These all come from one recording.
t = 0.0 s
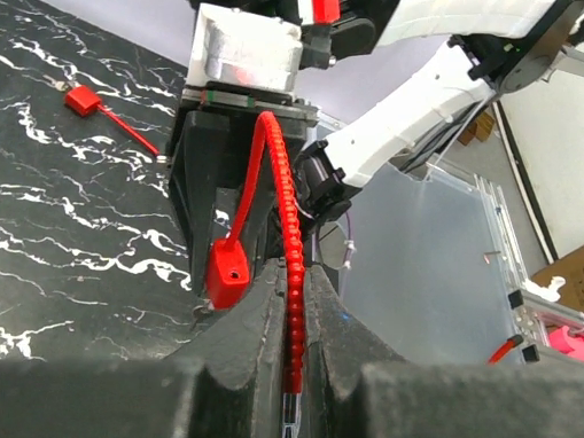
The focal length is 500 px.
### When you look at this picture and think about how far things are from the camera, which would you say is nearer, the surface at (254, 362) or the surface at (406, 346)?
It's the surface at (254, 362).

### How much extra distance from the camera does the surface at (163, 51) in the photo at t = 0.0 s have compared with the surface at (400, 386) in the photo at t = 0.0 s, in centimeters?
Around 75.8 cm, I think.

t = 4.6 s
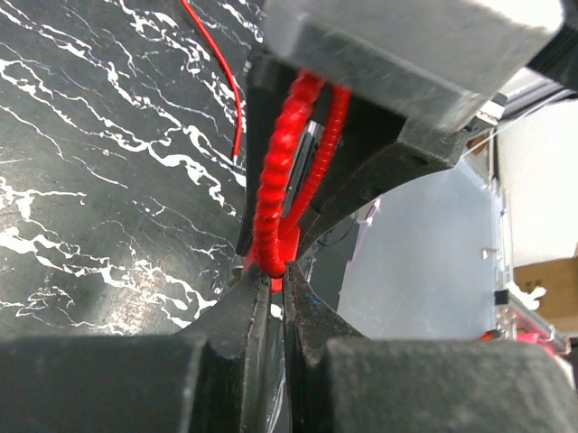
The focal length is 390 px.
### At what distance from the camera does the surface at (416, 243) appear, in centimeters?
Its depth is about 64.9 cm.

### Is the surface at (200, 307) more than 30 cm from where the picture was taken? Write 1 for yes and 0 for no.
1

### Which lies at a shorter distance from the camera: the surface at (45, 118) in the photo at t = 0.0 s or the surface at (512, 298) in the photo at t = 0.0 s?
The surface at (45, 118) in the photo at t = 0.0 s is closest.

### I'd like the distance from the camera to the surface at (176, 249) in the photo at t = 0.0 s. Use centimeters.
I'd say 60.4 cm.

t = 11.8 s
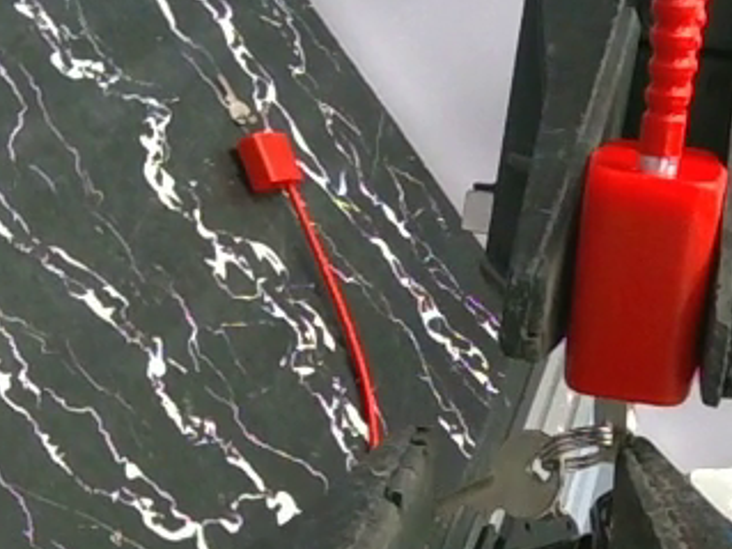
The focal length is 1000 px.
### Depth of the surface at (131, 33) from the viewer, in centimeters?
About 58.1 cm from the camera.

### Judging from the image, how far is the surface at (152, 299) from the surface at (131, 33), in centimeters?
About 16.1 cm, straight-line.

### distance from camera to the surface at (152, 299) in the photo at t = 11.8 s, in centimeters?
Approximately 51.4 cm.

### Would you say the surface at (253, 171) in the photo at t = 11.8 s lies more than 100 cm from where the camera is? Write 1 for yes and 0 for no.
0

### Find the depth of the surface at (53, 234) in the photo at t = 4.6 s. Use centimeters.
The surface at (53, 234) in the photo at t = 4.6 s sits about 31.6 cm away.

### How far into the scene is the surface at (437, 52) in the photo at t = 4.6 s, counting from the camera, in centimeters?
The depth is 6.1 cm.

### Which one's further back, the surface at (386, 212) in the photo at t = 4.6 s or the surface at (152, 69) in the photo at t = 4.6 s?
The surface at (386, 212) in the photo at t = 4.6 s is deeper.

